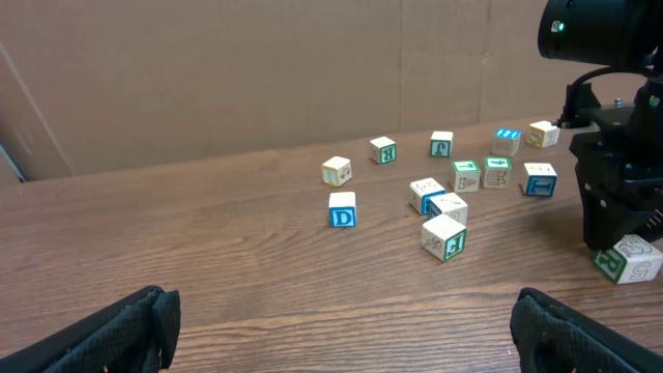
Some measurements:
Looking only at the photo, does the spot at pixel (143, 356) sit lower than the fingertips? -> Yes.
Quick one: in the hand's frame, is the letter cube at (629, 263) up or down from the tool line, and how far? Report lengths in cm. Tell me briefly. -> Move the gripper 10.1 centimeters down.
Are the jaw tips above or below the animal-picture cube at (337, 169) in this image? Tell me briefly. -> In the image, the jaw tips are below the animal-picture cube at (337, 169).
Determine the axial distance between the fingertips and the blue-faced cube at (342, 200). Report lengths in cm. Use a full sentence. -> To be level with the blue-faced cube at (342, 200), the gripper must still advance 26.9 centimeters.
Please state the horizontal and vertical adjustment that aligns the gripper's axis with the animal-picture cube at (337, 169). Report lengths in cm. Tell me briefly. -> The gripper should go 0.6 centimeters right and 10.9 centimeters down.
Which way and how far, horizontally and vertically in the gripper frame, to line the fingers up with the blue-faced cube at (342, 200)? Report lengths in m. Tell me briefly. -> You'd move 0.011 meters right and 0.111 meters down.
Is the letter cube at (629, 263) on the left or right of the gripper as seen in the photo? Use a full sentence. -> To reach the letter cube at (629, 263), the hand has to go right.
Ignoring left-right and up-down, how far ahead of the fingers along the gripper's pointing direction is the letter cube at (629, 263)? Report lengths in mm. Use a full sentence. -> The gripper's remaining advance to be level with the letter cube at (629, 263) is 143 millimeters.
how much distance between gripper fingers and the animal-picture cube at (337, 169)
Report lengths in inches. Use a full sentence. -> Right now, the animal-picture cube at (337, 169) is 14.6 inches from the gripper tips.
